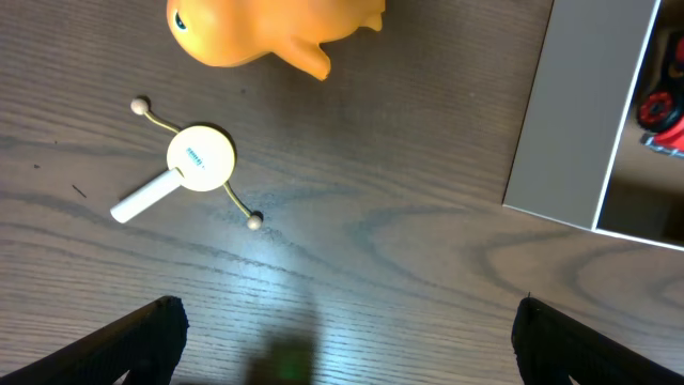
How far forward along the approach axis does the yellow toy located at (229, 31) sit relative to the gripper's fingertips?
A. 16 in B. 10 in C. 6 in
C. 6 in
Is the yellow toy located at (229, 31) further left than the gripper is?
A. No B. Yes
B. Yes
